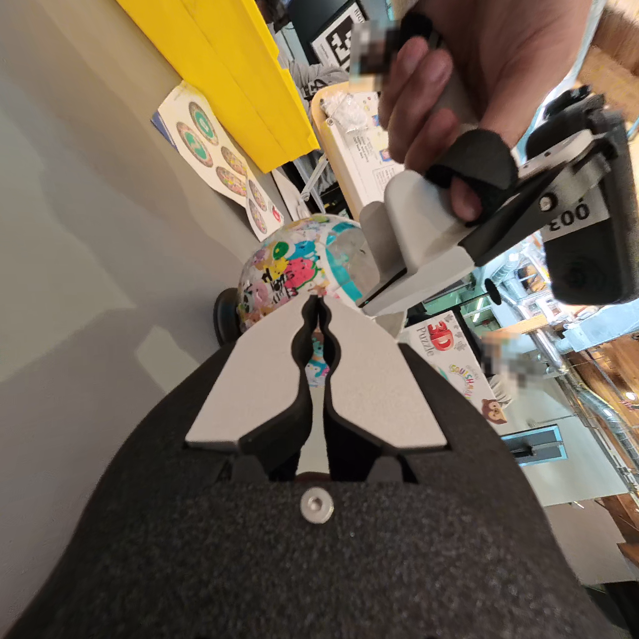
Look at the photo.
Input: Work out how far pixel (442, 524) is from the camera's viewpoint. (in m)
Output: 0.047 m
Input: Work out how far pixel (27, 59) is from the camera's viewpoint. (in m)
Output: 0.146 m
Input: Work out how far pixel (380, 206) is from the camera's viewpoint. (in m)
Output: 0.163 m
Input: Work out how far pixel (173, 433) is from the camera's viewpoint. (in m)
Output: 0.065 m
